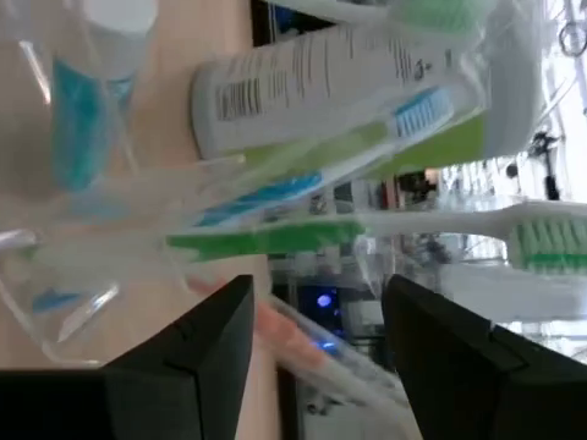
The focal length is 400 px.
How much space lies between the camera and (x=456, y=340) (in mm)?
70

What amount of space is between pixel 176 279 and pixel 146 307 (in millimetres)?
32

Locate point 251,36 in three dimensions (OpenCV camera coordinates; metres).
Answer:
(-0.042, -0.180, 0.387)

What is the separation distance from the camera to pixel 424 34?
226mm

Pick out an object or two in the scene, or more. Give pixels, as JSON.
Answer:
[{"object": "green-handled brush", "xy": [377, 230]}]

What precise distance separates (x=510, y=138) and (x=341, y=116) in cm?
9.7

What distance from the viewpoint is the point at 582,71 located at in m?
3.039

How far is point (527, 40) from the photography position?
20.8 cm

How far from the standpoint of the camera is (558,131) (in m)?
3.140

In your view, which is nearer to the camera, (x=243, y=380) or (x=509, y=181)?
(x=243, y=380)

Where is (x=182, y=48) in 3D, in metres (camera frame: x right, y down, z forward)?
(-0.075, -0.116, 0.265)

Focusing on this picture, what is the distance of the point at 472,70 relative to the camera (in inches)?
8.48

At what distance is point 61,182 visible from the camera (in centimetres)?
16.0

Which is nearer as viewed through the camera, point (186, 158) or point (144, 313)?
point (144, 313)

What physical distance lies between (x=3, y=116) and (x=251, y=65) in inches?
6.32

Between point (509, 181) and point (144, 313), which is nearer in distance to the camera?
point (144, 313)

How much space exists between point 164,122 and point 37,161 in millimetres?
95

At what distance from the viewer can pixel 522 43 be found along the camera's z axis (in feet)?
0.686
